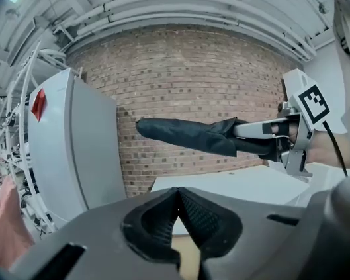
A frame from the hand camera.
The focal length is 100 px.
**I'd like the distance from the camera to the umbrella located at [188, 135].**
0.209 m

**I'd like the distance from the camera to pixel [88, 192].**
0.433 m

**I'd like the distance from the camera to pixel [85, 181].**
0.425 m

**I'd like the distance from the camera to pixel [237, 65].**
0.879 m

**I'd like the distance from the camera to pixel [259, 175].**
0.755 m

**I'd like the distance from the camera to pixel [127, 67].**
0.860 m

